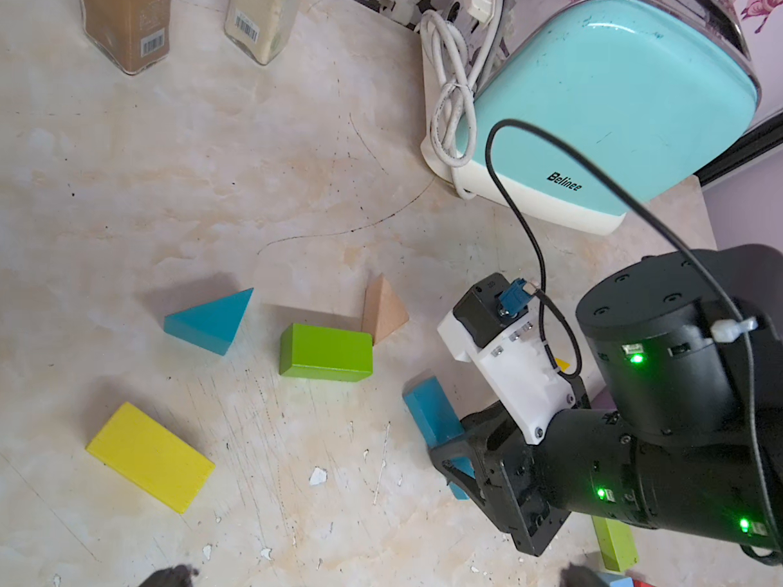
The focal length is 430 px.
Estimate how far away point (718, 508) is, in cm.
18.6
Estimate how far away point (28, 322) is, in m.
0.245
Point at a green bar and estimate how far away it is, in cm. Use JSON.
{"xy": [616, 544], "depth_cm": 39.4}
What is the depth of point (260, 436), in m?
0.288
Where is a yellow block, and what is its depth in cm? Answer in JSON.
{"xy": [132, 444], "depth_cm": 22.8}
